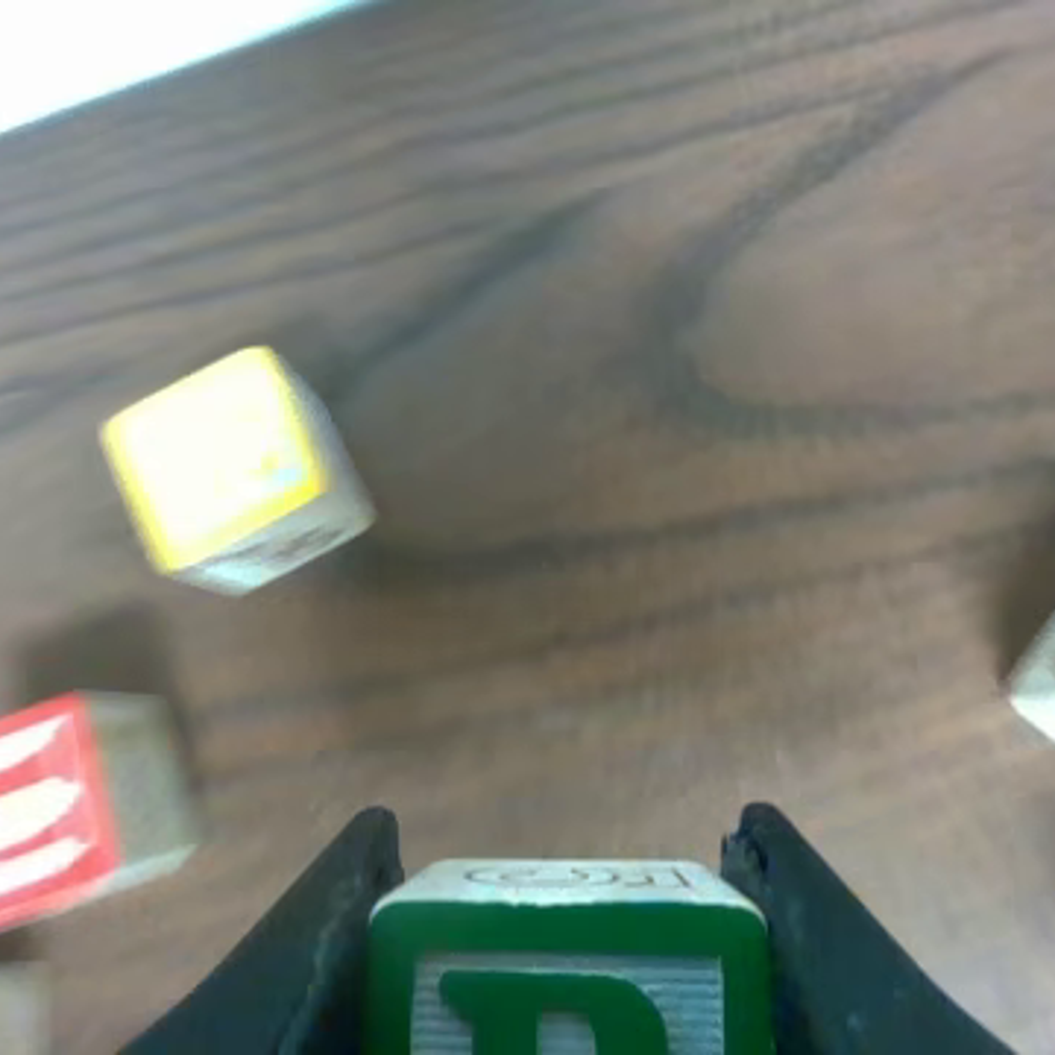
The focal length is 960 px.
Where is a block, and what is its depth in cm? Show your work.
Location: (552, 956)
Endpoints: (370, 958), (766, 958)
Size in the image = 766 - 370 = 396 px
True size ≈ 2.9 cm
Distance = focal length * true size / size in the image = 960 * 2.9 / 396 = 7.0 cm
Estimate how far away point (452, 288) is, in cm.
19.5
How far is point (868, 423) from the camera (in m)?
0.18
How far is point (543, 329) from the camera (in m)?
0.19
